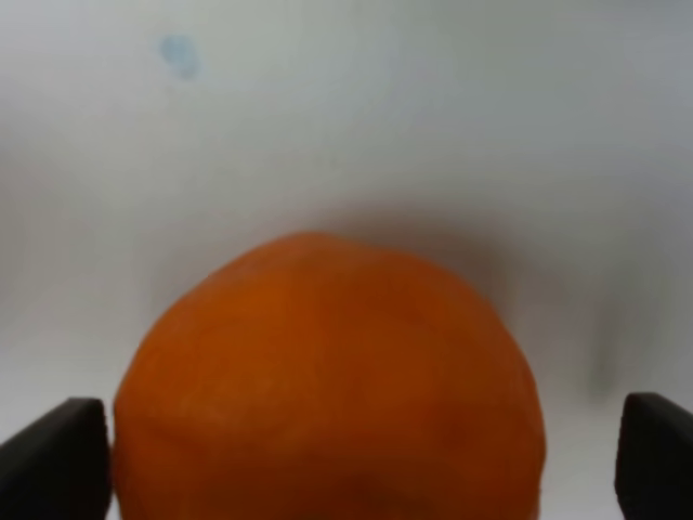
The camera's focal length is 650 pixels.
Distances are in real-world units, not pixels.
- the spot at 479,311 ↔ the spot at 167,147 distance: 6.6 centimetres
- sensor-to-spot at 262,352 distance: 8.8 centimetres
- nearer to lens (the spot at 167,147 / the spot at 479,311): The spot at 479,311
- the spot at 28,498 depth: 9.1 centimetres
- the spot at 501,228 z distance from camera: 12.5 centimetres
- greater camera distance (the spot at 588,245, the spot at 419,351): The spot at 588,245
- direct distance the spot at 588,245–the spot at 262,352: 7.0 centimetres
